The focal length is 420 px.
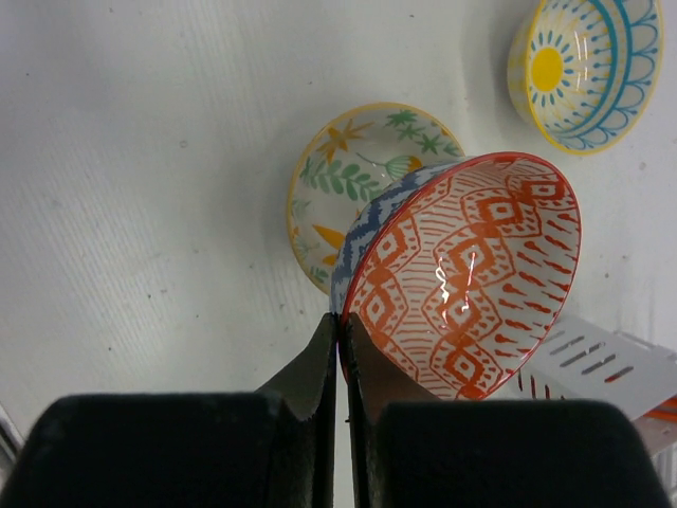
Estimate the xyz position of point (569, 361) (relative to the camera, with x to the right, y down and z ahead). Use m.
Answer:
(0.182, 0.082, 0.337)

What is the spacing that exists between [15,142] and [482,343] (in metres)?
0.259

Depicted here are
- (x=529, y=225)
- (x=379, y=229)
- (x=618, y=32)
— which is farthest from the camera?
(x=618, y=32)

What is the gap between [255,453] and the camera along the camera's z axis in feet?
0.103

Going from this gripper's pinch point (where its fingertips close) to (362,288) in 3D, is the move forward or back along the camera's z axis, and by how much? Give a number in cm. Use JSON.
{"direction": "forward", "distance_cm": 3.0}

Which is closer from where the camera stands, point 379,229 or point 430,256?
point 379,229

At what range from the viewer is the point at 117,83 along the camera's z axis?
0.733 feet

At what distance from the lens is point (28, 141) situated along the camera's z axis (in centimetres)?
21.6

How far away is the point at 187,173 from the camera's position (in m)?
0.248

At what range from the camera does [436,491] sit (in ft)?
0.096

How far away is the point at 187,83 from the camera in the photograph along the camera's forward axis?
0.236 metres

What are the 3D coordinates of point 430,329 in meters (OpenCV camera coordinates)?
(0.040, 0.033, 0.199)

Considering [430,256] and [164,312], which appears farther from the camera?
[164,312]

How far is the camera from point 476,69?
300mm

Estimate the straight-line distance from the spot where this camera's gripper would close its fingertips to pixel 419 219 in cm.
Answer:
6.0

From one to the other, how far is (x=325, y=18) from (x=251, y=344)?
0.712 ft

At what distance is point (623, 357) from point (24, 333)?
16.44 inches

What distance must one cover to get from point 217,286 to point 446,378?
0.515ft

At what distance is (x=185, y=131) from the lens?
0.242 meters

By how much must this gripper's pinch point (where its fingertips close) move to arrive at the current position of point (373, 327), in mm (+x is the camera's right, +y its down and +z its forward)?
(13, 12, 37)

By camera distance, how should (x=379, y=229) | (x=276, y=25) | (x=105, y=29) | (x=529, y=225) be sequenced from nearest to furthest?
(x=379, y=229), (x=529, y=225), (x=105, y=29), (x=276, y=25)

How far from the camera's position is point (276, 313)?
29.1cm

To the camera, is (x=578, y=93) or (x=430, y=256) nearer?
(x=430, y=256)

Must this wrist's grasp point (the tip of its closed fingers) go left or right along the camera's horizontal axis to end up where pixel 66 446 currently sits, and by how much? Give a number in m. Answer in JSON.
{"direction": "left", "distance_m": 0.020}

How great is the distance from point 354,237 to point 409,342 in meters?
0.073

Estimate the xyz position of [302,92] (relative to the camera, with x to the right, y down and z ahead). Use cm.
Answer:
(-2.8, -10.5, 26.0)

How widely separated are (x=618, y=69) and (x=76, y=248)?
38.7 cm
